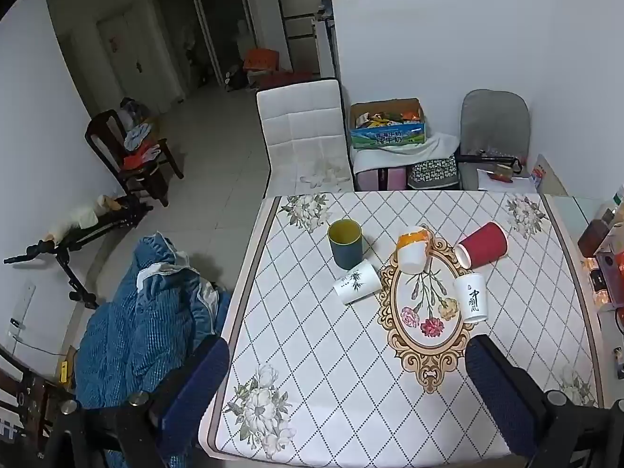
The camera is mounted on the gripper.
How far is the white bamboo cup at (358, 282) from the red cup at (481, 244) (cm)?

28.0

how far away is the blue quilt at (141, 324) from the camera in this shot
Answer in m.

0.816

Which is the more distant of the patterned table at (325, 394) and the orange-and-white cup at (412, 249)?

orange-and-white cup

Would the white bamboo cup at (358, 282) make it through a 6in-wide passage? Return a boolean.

True

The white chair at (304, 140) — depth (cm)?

128.7

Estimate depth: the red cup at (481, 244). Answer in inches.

22.6

